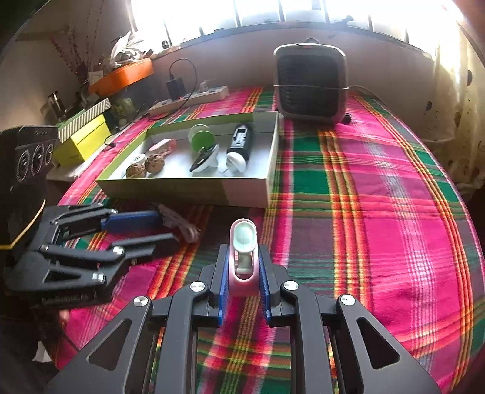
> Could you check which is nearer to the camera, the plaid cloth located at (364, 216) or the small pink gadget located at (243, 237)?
The small pink gadget.
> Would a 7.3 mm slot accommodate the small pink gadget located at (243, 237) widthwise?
No.
